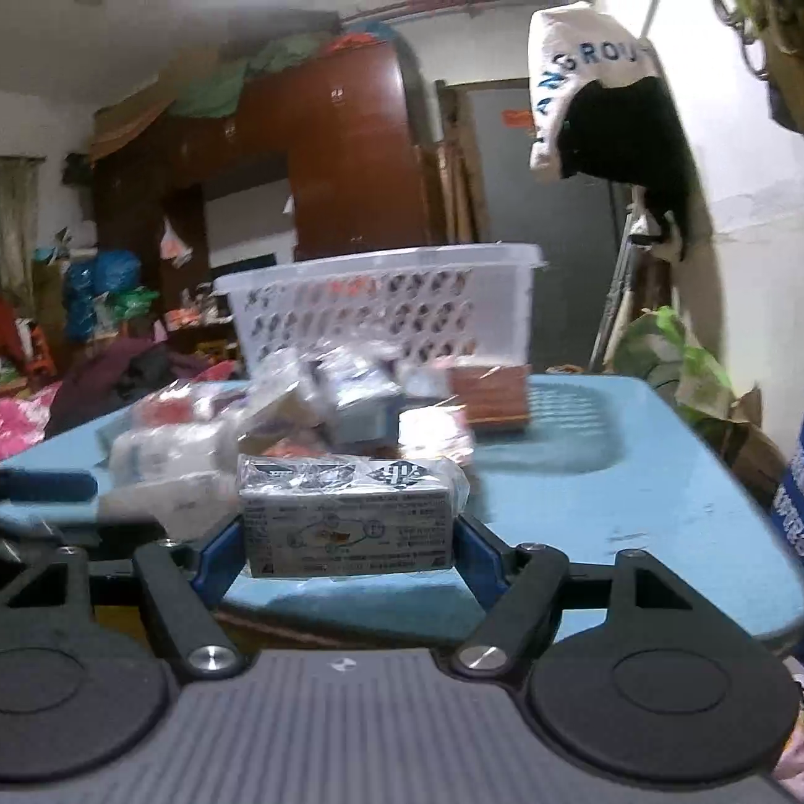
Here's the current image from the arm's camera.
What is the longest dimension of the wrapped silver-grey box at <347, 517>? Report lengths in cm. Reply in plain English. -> The overall length of the wrapped silver-grey box at <347, 517> works out to 5.8 centimeters.
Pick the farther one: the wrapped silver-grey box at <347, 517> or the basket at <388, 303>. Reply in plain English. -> Comparing the basket at <388, 303> and the wrapped silver-grey box at <347, 517>, the more distant object is the basket.
